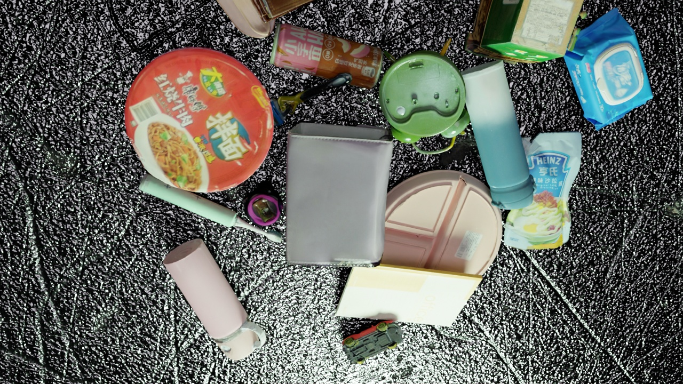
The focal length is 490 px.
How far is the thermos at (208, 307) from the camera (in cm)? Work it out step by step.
Edges: (178, 245), (251, 353)
Real size across the view ≈ 20.1 cm
Size in the image = √((251 − 178)² + (353 − 245)²) = 130 px
Distance from the camera = focal length × real size / size in the image = 490 × 20.1 / 130 = 75.8 cm
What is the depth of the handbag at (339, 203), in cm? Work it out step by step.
Edges: (339, 125), (339, 266)
Real size across the view ≈ 20.4 cm
Size in the image = 266 − 125 = 141 px
Distance from the camera = focal length × real size / size in the image = 490 × 20.4 / 141 = 70.9 cm
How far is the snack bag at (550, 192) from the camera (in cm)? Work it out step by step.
Edges: (551, 132), (533, 249)
Real size across the view ≈ 18.8 cm
Size in the image = √((551 − 533)² + (249 − 132)²) = 118 px
Distance from the camera = focal length × real size / size in the image = 490 × 18.8 / 118 = 78.1 cm
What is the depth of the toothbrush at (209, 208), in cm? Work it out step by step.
Edges: (140, 180), (281, 240)
Real size across the view ≈ 23.0 cm
Size in the image = √((281 − 140)² + (240 − 180)²) = 153 px
Distance from the camera = focal length × real size / size in the image = 490 × 23.0 / 153 = 73.7 cm
